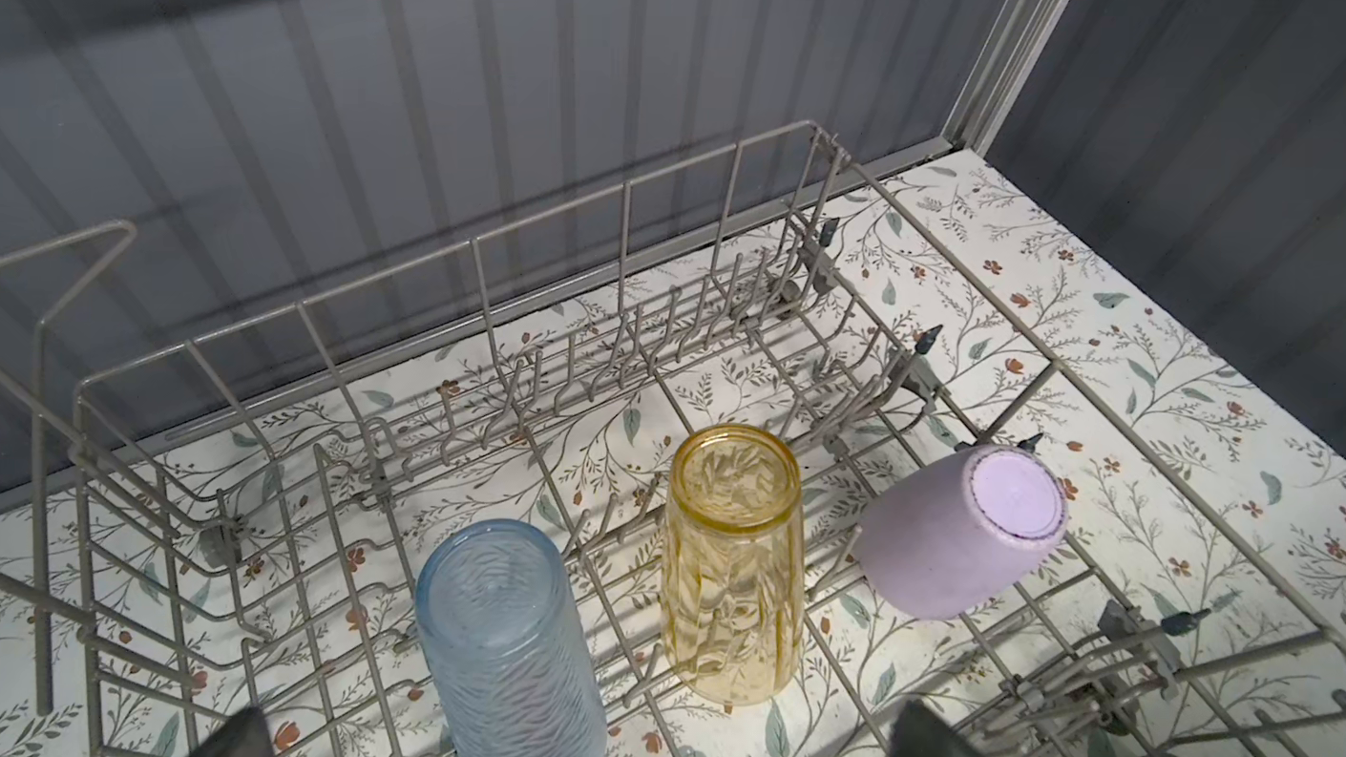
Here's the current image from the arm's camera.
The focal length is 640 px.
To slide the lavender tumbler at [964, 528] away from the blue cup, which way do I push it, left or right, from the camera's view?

right

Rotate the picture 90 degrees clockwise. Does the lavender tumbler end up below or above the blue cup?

below

